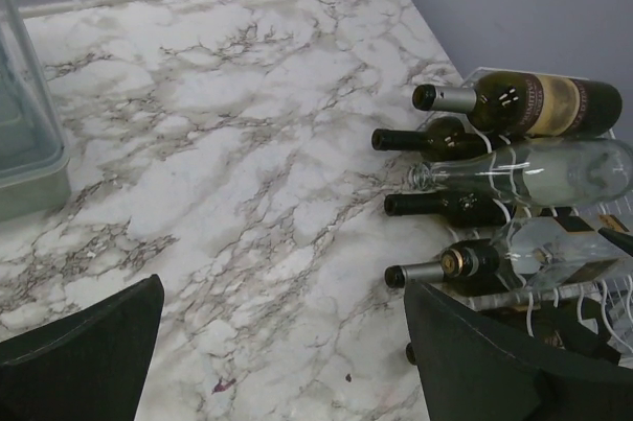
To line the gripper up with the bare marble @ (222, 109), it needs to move 9.7 centimetres to the left.
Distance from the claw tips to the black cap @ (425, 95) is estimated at 37.5 centimetres.
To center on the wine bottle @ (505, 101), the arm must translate right.
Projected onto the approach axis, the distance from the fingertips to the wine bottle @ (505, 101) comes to 34.0 centimetres.
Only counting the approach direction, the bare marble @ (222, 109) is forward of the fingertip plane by 39.3 centimetres.
